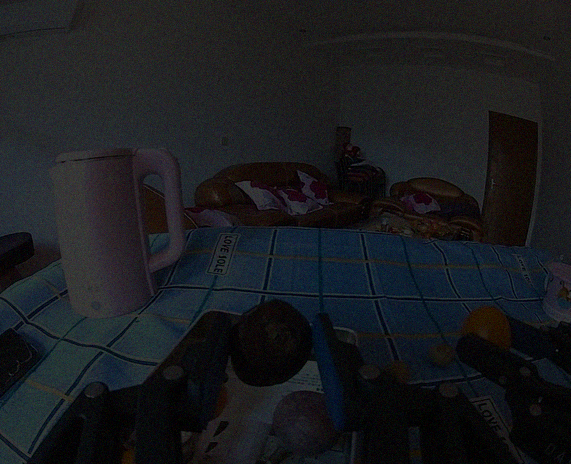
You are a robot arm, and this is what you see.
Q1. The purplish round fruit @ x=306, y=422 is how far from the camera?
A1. 13 centimeters, roughly.

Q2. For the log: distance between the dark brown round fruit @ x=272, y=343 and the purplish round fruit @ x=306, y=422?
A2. Roughly 7 centimeters in a straight line.

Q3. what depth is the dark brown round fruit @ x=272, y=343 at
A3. Roughly 11 centimeters.

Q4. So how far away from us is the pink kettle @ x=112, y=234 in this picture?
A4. Roughly 28 centimeters from the viewpoint.

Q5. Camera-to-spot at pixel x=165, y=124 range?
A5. Approximately 213 centimeters.

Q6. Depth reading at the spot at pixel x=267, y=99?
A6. Estimated at 305 centimeters.

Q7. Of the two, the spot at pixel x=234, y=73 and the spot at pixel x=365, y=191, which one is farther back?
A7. The spot at pixel x=365, y=191 is farther.

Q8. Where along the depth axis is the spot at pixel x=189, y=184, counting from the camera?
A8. I'd estimate 247 centimeters.

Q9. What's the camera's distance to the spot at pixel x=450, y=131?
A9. 337 centimeters or so.

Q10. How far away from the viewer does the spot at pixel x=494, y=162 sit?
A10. Depth: 305 centimeters.

